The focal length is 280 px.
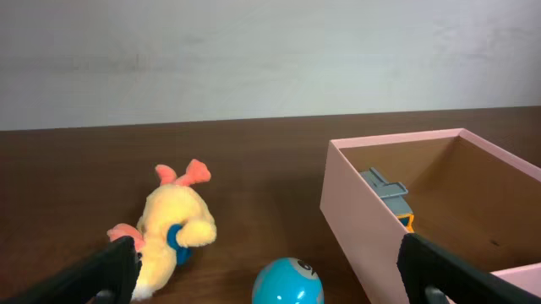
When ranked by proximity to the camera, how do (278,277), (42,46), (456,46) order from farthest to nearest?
1. (456,46)
2. (42,46)
3. (278,277)

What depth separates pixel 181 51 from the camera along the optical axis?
1.788ft

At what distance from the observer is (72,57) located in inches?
20.38

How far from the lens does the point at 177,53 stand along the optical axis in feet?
1.790

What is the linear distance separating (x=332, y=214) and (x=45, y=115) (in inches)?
23.80

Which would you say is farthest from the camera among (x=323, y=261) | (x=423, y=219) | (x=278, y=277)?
(x=423, y=219)

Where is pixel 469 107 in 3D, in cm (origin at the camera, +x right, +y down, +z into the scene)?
(52.5, -12.0, 72.3)

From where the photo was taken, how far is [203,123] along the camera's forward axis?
1.982ft

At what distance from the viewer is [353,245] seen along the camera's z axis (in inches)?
11.18

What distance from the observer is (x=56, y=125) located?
1.873 feet

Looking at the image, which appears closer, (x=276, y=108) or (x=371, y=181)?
(x=371, y=181)

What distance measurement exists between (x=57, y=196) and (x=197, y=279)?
0.262 metres

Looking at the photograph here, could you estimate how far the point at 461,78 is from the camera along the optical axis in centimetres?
67.6

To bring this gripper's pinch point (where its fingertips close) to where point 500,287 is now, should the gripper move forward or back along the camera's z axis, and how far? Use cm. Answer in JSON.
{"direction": "back", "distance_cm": 3.7}

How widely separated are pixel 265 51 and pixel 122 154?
1.120ft

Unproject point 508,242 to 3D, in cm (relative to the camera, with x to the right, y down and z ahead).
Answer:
(26.9, 10.2, 30.9)

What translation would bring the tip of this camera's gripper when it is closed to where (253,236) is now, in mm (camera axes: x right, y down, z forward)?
(-21, 65, 229)

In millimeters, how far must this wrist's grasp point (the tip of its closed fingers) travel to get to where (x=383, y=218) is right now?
169

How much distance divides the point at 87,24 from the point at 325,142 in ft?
1.621

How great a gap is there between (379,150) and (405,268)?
267 millimetres

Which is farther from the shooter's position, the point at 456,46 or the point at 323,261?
the point at 456,46

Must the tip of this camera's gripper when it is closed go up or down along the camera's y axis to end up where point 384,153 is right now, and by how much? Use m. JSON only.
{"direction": "up", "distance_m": 0.033}

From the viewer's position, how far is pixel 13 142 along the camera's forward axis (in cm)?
51.8

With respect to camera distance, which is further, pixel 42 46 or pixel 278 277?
pixel 42 46

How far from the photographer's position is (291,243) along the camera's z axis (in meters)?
0.316

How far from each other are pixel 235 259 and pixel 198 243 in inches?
2.08

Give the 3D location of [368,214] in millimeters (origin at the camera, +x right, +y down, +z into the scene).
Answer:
(89, 57, 252)
